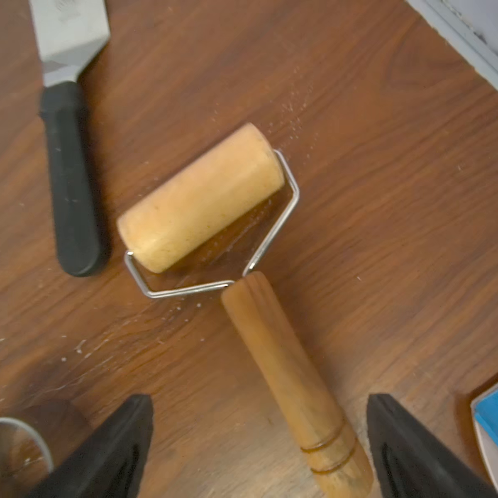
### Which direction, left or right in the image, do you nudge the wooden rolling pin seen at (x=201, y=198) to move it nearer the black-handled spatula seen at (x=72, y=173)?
Left

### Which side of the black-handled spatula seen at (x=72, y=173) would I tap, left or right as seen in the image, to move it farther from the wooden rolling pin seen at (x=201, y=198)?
Right

